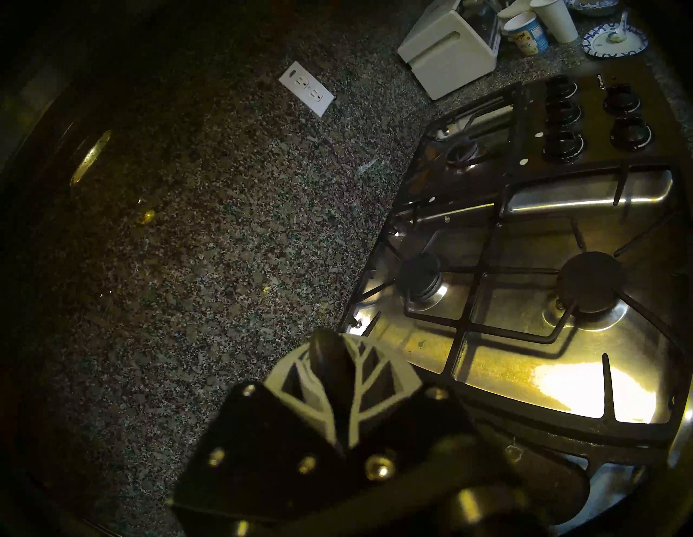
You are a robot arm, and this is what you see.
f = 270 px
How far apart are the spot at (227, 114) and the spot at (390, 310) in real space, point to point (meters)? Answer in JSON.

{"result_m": 0.442}

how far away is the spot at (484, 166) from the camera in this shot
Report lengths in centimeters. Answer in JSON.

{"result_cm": 42.9}

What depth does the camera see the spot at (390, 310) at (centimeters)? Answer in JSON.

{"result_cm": 42.3}

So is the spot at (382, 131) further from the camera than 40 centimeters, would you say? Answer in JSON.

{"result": true}

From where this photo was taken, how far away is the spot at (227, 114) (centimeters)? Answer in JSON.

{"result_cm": 43.5}

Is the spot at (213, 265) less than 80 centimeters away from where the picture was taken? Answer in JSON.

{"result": true}

